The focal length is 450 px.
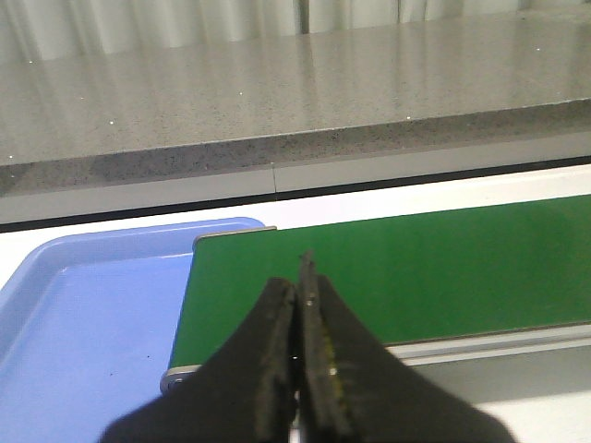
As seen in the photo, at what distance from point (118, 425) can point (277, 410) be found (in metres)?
0.024

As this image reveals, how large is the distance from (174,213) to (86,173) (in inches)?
4.72

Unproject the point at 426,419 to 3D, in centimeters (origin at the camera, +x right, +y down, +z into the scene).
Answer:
(1.8, 3.0, 6.3)

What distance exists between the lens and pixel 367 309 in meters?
0.333

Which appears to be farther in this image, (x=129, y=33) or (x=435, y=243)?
(x=129, y=33)

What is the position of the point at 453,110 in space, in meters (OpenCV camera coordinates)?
(0.208, -0.120, 0.600)

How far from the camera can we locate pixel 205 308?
352 mm

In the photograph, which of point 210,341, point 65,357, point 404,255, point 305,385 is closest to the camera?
point 305,385

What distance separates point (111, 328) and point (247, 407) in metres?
0.416

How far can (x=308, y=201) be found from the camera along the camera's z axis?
2.006ft

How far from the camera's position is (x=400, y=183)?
0.620m

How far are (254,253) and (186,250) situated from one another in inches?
5.84

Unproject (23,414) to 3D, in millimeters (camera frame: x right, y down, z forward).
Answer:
(-215, 169, 359)

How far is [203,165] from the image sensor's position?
58.7cm

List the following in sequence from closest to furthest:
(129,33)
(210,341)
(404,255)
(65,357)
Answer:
(210,341), (404,255), (65,357), (129,33)

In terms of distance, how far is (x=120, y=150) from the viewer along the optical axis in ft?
1.876

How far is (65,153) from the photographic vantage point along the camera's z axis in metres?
0.578

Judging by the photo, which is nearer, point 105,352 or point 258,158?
point 105,352

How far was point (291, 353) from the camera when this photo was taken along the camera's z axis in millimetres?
92

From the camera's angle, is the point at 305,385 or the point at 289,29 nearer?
the point at 305,385

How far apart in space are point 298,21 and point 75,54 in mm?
540

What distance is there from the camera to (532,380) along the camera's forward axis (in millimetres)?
350

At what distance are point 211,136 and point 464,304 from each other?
0.382 metres
